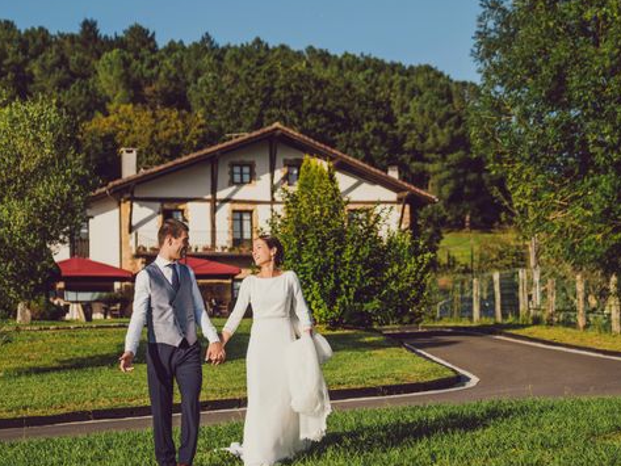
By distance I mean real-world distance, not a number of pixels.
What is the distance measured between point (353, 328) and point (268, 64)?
4145 centimetres

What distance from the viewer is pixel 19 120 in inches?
723

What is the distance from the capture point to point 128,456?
774 cm

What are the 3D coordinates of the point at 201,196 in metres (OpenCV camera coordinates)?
(-5.79, -1.95, 47.63)

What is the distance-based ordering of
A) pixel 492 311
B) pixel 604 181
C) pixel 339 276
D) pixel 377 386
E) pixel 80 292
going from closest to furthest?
pixel 377 386, pixel 604 181, pixel 339 276, pixel 492 311, pixel 80 292

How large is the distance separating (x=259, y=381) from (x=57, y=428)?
528 cm

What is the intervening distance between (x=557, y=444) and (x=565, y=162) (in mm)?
17969

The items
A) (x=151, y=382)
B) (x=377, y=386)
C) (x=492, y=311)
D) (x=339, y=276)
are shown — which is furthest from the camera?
(x=492, y=311)

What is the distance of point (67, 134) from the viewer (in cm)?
1969

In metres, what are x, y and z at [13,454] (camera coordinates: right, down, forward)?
(-2.72, 2.04, 8.10)

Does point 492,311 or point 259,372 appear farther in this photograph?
point 492,311

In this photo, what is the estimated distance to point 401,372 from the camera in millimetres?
15787

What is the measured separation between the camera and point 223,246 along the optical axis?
47.6m

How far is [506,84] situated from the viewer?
2611cm

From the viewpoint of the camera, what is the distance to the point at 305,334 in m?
7.38

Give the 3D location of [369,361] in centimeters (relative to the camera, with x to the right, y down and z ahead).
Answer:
(118, 257, 1792)

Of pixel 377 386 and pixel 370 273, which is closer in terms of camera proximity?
pixel 377 386

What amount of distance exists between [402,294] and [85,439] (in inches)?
791

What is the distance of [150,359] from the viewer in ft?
22.8

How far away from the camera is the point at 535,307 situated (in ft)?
105

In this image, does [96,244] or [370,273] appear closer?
[370,273]

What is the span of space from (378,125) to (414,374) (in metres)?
52.8

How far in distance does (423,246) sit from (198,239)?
67.0 ft
